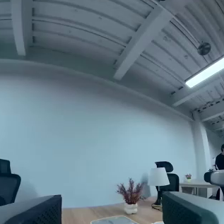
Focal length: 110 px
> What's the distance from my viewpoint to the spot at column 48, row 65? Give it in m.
Around 1.545 m.
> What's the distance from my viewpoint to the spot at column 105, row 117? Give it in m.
Around 1.672 m.
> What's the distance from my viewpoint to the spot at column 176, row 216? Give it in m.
Around 0.045 m.
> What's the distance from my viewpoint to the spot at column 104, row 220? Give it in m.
Around 0.337 m.
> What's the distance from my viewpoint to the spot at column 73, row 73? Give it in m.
Around 1.734 m.
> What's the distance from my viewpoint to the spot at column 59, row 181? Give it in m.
Around 1.018 m.
